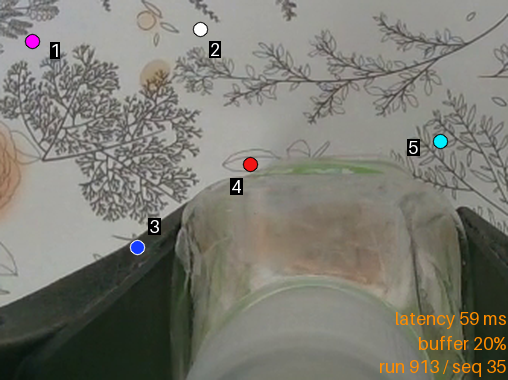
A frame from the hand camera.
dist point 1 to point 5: 16.3 centimetres.
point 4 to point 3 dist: 11.6 centimetres.
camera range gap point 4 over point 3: 11.3 centimetres.
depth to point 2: 23.1 centimetres.
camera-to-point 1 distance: 24.4 centimetres.
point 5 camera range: 21.6 centimetres.
